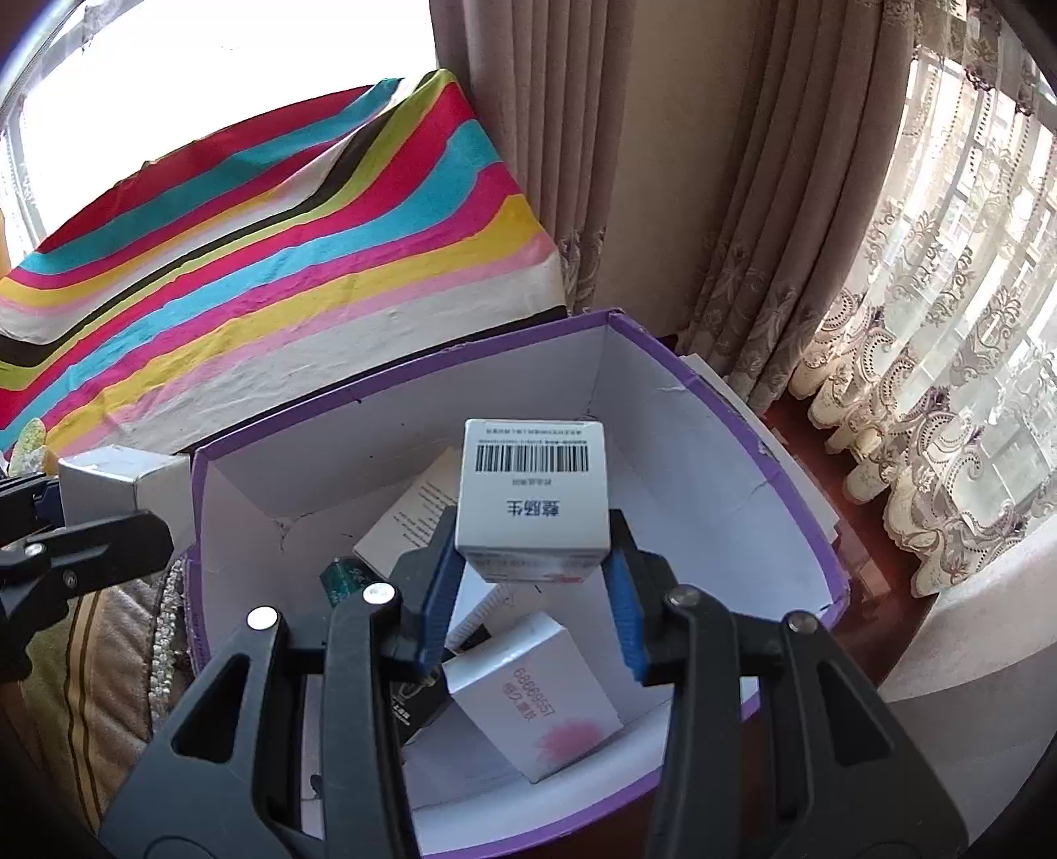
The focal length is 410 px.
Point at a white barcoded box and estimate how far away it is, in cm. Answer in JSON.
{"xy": [533, 492], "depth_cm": 10.4}
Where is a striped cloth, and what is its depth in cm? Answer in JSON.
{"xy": [265, 265], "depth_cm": 32.5}
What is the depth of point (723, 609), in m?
0.07
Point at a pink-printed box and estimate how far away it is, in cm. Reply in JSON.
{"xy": [538, 700], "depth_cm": 16.7}
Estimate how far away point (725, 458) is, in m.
0.23
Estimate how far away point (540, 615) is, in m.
0.19
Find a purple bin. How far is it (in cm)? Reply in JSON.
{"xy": [771, 466], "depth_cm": 20.0}
